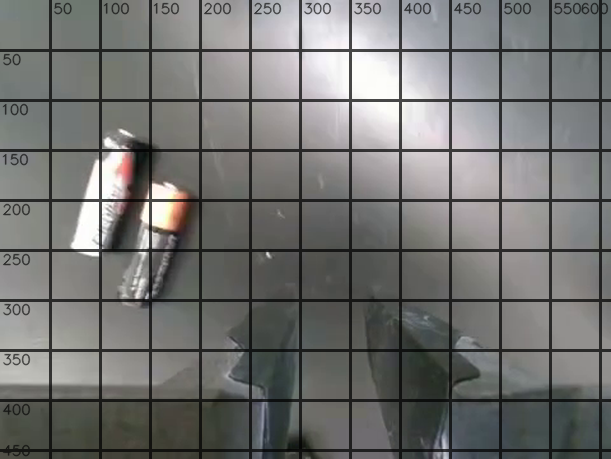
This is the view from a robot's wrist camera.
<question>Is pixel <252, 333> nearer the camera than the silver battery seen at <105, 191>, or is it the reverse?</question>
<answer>pixel <252, 333></answer>
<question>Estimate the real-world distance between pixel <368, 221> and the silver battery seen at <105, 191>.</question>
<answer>10.3cm</answer>
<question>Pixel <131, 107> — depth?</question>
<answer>16.4cm</answer>
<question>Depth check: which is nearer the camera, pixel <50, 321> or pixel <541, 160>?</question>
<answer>pixel <541, 160></answer>
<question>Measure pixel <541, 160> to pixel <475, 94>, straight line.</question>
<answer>3.3cm</answer>
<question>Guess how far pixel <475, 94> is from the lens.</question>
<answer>15.1cm</answer>
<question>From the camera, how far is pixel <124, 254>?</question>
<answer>16.8cm</answer>
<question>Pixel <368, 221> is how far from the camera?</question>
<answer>15.7cm</answer>
